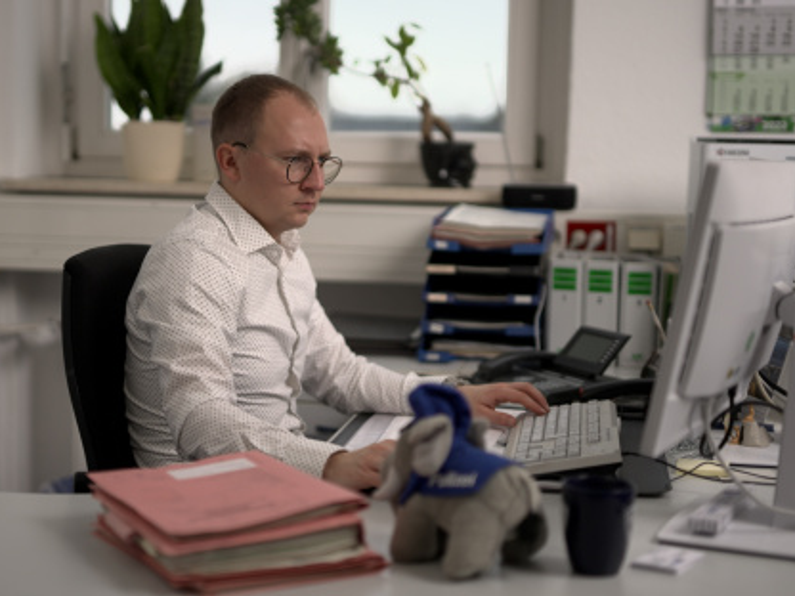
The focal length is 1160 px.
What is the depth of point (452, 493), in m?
1.151
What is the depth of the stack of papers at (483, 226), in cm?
258.4
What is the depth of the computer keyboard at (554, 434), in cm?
164.5
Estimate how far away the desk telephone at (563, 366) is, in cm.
222.5
